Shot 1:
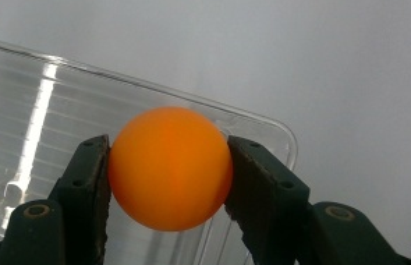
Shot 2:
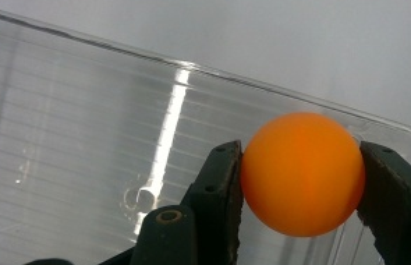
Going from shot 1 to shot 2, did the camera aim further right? no
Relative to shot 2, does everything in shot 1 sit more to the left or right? left
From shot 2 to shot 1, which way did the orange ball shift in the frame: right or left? left
